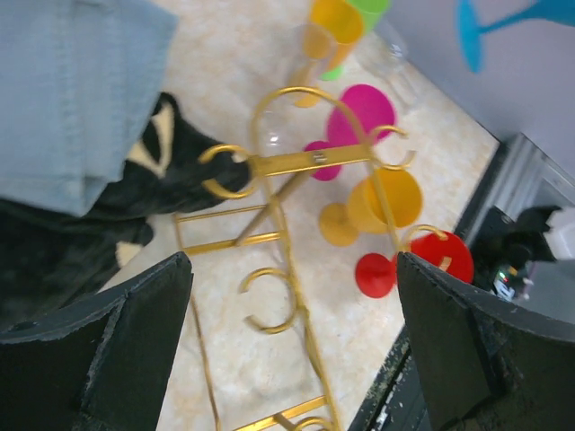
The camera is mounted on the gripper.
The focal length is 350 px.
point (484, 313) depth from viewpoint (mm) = 82
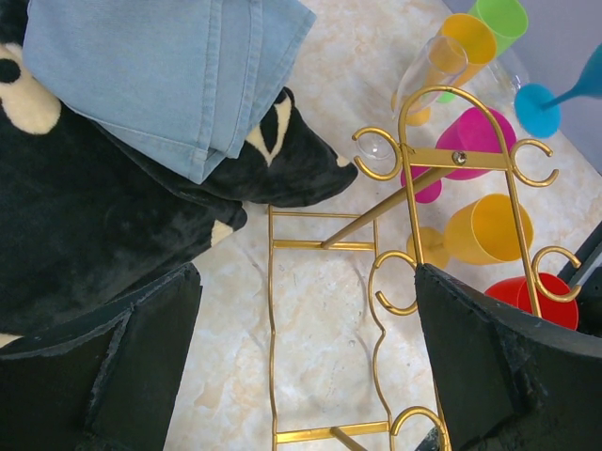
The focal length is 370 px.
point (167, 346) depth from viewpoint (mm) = 115
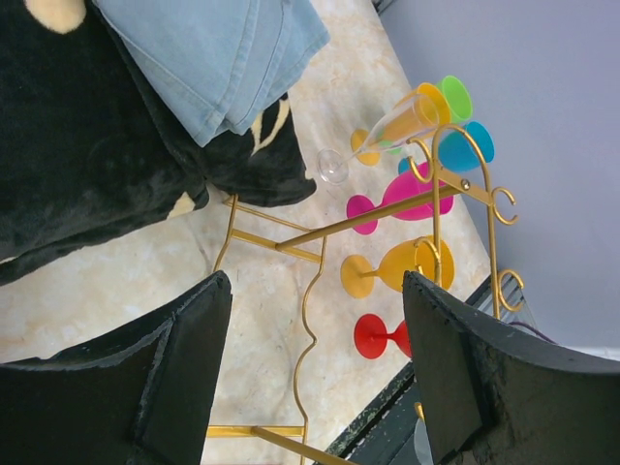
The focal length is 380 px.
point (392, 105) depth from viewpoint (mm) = 821
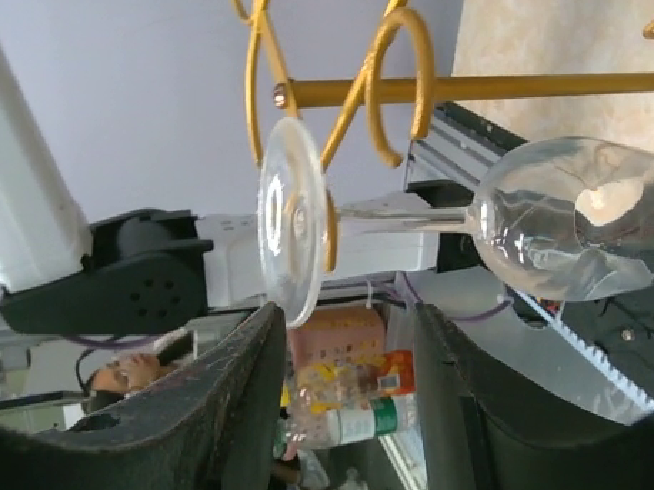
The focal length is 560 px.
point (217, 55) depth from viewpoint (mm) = 665
